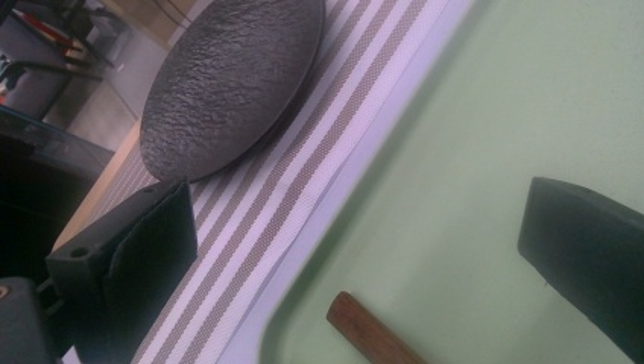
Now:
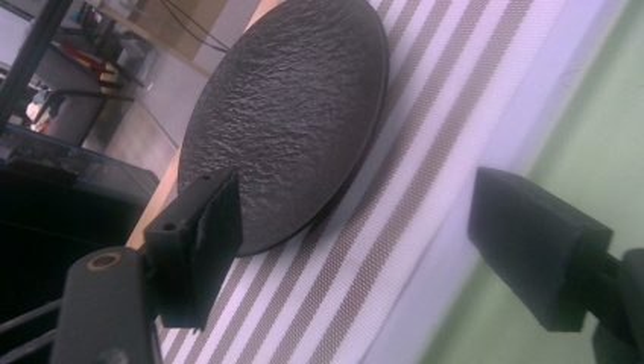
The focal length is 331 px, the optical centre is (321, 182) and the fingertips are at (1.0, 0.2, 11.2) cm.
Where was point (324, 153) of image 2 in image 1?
[269, 100]
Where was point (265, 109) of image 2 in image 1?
[225, 68]
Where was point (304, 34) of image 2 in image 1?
[264, 4]
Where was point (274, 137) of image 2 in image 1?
[230, 90]
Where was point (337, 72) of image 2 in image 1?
[287, 35]
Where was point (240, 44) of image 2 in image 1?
[208, 11]
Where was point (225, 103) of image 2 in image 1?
[190, 63]
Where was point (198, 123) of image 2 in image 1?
[163, 79]
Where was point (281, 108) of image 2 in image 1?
[239, 67]
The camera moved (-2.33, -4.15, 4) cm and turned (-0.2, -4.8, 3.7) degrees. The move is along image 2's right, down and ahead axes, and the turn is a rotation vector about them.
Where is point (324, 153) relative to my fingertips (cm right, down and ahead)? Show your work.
Match in image 1: (269, 100)
Lens distortion: small
Corrected for the turn = (269, 100) rotated by (0.2, 4.8, -3.7) degrees = (292, 102)
Parallax in y = 102 − 153 = -51 px
Pixels from centre = 102 − 182 = -80 px
Depth = (focal length × move down − pixels from centre × move ahead) / parallax = (331 × (-4.15) − (-80) × 4) / (-51) = (-1373.65 − (-320)) / (-51) = -1053.65 / (-51) = 20.7 cm
Right of the camera = (x − centre x) × depth / focal length = (324 − 321) × 20.7 / 331 = 0.2 cm
Down from the camera = (y − centre y) × depth / focal length = (153 − 182) × 20.7 / 331 = -1.8 cm
Offset = (right, down, depth) − fingertips = (0.2, -1.8, 20.7) − (1.0, 0.2, 11.2) = (-0.8, -2.0, 9.5) cm
Would the fingertips close on that exact spot? no
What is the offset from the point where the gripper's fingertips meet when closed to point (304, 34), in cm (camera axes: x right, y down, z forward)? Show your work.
Match in image 1: (264, 4)
Lens distortion: small
Corrected for the turn = (264, 4) rotated by (0.2, 4.8, -3.7) degrees = (281, 8)
Parallax in y = 8 − 34 = -26 px
Pixels from centre = 8 − 182 = -174 px
Depth = (focal length × move down − pixels from centre × move ahead) / parallax = (331 × (-4.15) − (-174) × 4) / (-26) = (-1373.65 − (-696)) / (-26) = -677.65 / (-26) = 26.1 cm
Right of the camera = (x − centre x) × depth / focal length = (304 − 321) × 26.1 / 331 = -1.3 cm
Down from the camera = (y − centre y) × depth / focal length = (34 − 182) × 26.1 / 331 = -11.7 cm
Offset = (right, down, depth) − fingertips = (-1.3, -11.7, 26.1) − (1.0, 0.2, 11.2) = (-2.3, -11.9, 14.9) cm
Would the fingertips close on that exact spot? no
